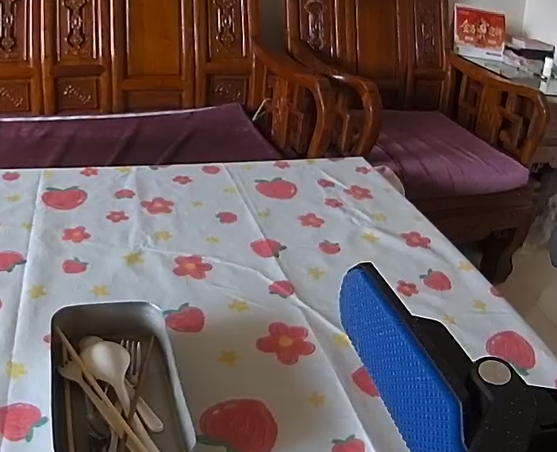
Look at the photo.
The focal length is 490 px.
Quick one: depth of the spot at pixel (412, 335)?
Options: 9.6cm | 4.5cm | 20.3cm
9.6cm
What distance is the spot at pixel (407, 224) from the camera at?
Options: 34.6cm | 136.3cm | 86.3cm | 54.6cm
86.3cm
Estimate the distance from the camera to the spot at pixel (403, 5).
Options: 75.6cm | 165.1cm | 34.6cm
165.1cm
How far is the spot at pixel (305, 302) from me, looking through this camera?
Options: 65.5cm | 37.1cm
65.5cm
From where this photo was taken, how far away is the spot at pixel (82, 153)?
Options: 114.7cm | 57.6cm | 81.3cm
114.7cm
Tell me if the spot at pixel (181, 128) is nearer to the camera than 70cm.
Options: No | Yes
No
How far does the camera sit from the spot at pixel (543, 73)?
Options: 175.6cm | 291.0cm
175.6cm
